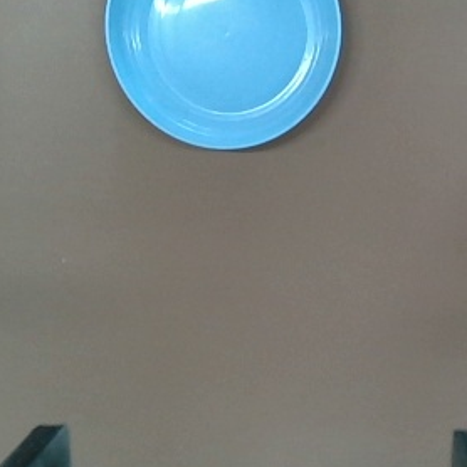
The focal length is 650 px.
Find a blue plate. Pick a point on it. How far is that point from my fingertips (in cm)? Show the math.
Where the fingertips would meet: at (267, 446), depth ≈ 16.4 cm
Blue plate: at (222, 20), depth ≈ 56.0 cm
Ahead = object depth - fingertip depth = 56.0 - 16.4 = 39.6 cm
Right of the fingertips ≈ -6.4 cm
Down from the fingertips ≈ -22.2 cm
Total distance = √(ahead² + right² + down²) = √(39.6² + (-6.4)² + (-22.2)²) = 45.8 cm
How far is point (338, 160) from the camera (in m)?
0.583
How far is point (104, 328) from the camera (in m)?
0.624
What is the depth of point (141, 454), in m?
0.649
